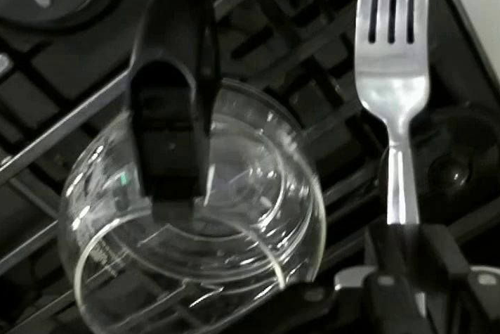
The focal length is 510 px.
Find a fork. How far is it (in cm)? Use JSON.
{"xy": [392, 75], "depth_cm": 18.3}
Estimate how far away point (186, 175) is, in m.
0.219
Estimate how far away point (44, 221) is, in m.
0.406
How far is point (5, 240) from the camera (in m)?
0.410
